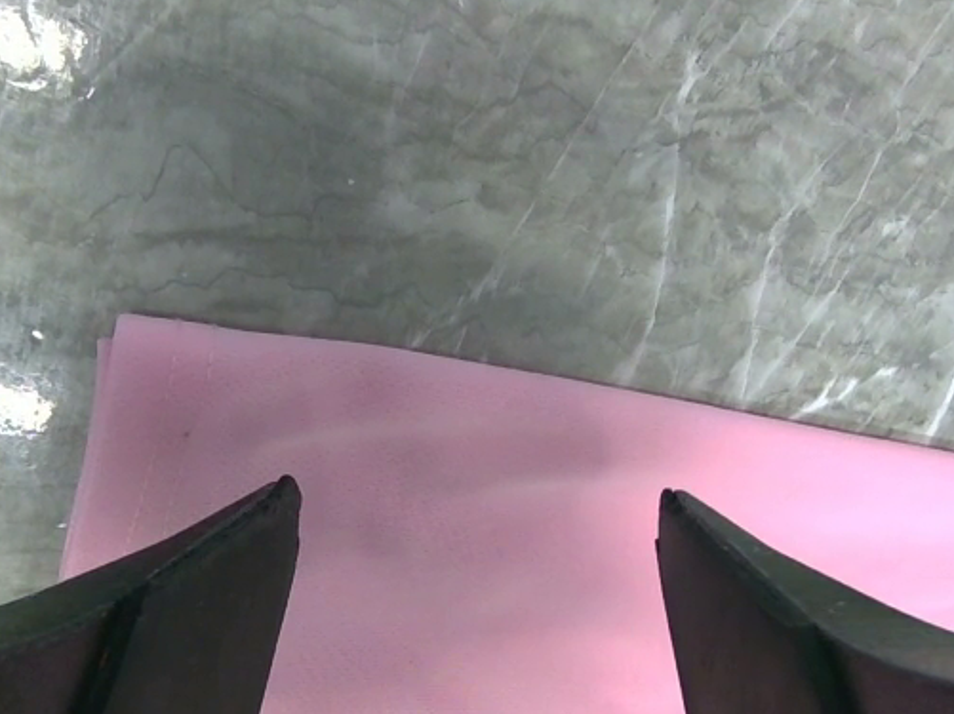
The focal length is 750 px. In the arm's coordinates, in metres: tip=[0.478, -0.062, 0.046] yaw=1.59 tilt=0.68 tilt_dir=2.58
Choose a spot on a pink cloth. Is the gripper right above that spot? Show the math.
Pink cloth: pixel (473, 709)
Where the gripper would land: (428, 450)
Error right in the image ≈ 0.012 m
Error up in the image ≈ -0.081 m
Image right, in the arm's axes = (cos(yaw), sin(yaw)) = (cos(1.59), sin(1.59)) = (-0.019, 1.000)
Image up, in the arm's axes = (-sin(yaw), cos(yaw)) = (-1.000, -0.019)
Move = error right × image right + error up × image up = 0.012 × (-0.019, 1.000) + (-0.081) × (-1.000, -0.019) = (0.081, 0.014) m
New position = tip + move = (0.478, -0.062) + (0.081, 0.014) = (0.559, -0.048) m
Distance to move = √(0.081² + 0.014²) = 0.082 m
Lined up (within 0.02 m)? 0.082 ≥ 0.02, so no
